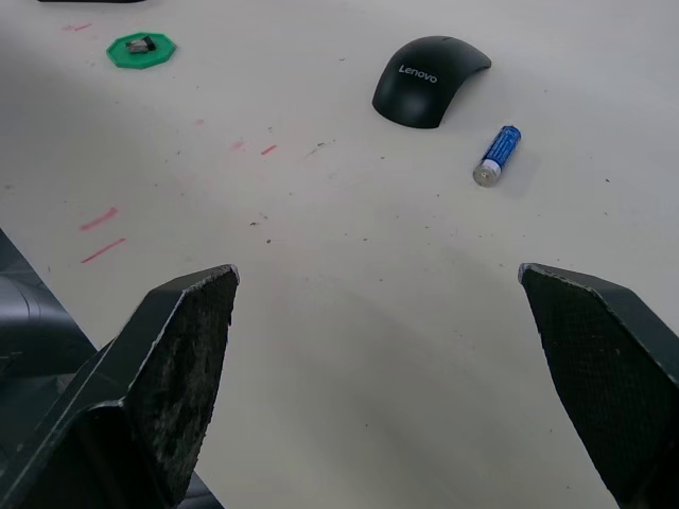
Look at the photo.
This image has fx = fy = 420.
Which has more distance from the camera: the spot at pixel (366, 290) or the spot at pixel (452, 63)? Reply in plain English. The spot at pixel (452, 63), by depth.
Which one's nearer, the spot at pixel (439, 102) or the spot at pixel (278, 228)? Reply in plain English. That's the spot at pixel (278, 228).
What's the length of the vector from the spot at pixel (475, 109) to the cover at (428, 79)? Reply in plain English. approx 1.6 in
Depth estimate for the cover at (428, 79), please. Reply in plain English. 9.9 in from the camera.
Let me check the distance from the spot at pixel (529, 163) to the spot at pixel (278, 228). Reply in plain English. Just about 5.8 in.
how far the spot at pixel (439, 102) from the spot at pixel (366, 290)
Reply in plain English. 5.4 in or so.
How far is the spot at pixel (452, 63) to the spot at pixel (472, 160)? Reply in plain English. It's about 2.7 in.
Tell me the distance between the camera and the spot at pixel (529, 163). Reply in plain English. Around 9.3 in.
